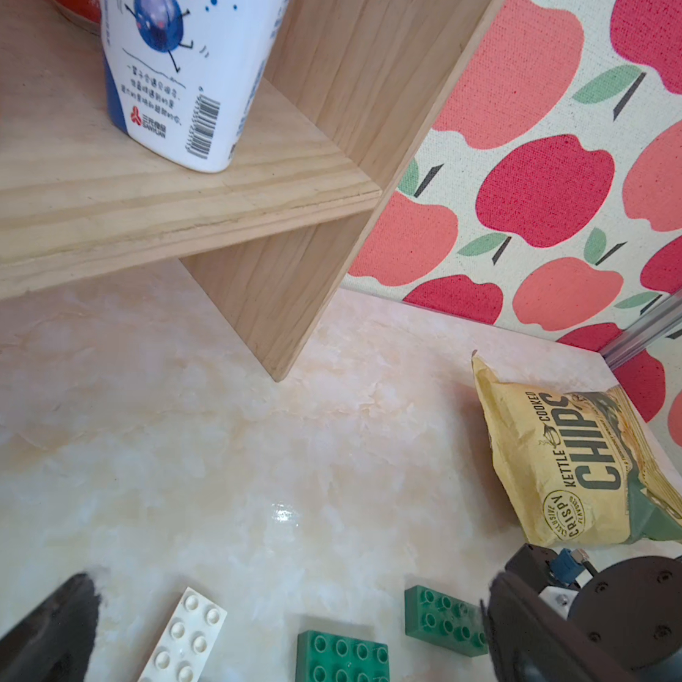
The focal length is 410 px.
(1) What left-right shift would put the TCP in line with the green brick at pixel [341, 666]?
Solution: 1.2 in to the right.
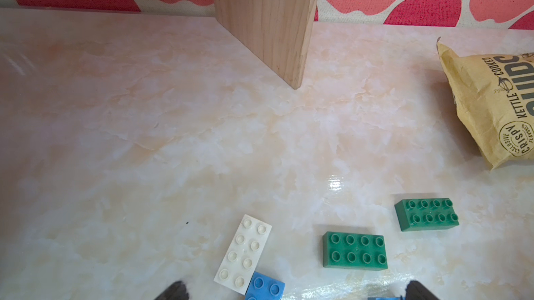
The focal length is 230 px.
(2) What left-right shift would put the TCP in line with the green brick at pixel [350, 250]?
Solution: 2.2 in to the right.
